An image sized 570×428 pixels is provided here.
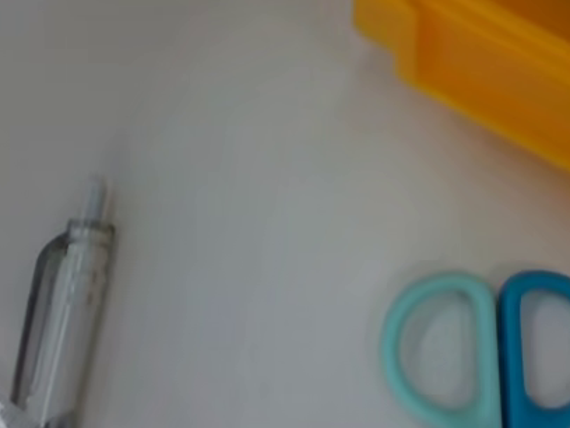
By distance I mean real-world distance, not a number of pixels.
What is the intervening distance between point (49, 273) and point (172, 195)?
3.4 cm

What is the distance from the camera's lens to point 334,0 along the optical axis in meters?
0.21

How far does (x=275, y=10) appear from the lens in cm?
21.2

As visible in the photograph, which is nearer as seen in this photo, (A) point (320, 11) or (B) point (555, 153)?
(B) point (555, 153)

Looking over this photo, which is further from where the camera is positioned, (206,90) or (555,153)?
(206,90)

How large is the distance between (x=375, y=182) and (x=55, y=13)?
0.09m

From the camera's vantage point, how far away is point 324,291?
0.20 metres

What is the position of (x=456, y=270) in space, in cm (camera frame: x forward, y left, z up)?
(19.8, -4.0, -1.3)

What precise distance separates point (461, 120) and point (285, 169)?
0.146 feet

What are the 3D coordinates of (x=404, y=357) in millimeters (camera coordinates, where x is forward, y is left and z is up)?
(196, -28, -33)

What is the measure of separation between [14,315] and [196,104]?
6.6cm

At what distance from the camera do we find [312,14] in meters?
0.21

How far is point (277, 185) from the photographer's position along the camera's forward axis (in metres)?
0.20

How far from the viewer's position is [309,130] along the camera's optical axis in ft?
0.68

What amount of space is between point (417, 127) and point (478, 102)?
0.100 ft

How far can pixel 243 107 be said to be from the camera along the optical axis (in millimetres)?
208

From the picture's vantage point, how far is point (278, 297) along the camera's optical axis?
199 millimetres

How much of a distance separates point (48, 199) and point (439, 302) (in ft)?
0.32

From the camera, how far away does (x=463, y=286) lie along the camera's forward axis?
19.4cm

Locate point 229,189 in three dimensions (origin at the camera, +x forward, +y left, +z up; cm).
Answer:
(20.4, 1.3, 0.6)
